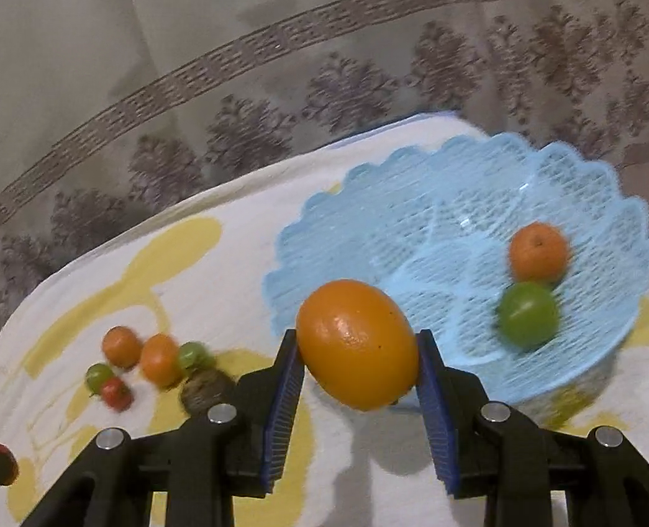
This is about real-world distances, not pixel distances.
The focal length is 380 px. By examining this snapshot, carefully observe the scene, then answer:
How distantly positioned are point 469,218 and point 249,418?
0.230 meters

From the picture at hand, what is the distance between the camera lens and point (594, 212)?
0.610 ft

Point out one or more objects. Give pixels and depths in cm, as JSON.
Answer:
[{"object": "oval orange fruit", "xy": [358, 344], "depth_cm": 10.4}, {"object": "green fruit", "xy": [527, 314], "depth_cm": 16.4}, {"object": "blue lattice basket", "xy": [422, 186], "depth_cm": 27.8}]

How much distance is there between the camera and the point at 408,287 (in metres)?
0.245

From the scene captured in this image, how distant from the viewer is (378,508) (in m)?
0.149

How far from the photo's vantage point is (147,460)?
0.224 feet

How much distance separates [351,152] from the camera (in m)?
0.418

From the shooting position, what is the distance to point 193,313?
0.327 metres

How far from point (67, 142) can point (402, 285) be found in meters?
0.532

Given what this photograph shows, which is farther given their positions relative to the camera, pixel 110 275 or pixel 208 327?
pixel 110 275

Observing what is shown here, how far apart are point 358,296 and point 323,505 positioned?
12.0cm

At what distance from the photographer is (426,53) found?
0.474 m

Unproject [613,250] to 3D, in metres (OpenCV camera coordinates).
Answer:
(0.155, -0.005, 0.163)

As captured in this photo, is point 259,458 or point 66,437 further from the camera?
point 66,437

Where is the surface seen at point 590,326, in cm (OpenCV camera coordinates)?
(12.6, 3.2, 14.9)

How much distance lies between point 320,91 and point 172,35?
0.230m

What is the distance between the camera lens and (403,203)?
0.278m

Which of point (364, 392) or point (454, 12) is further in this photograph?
point (454, 12)
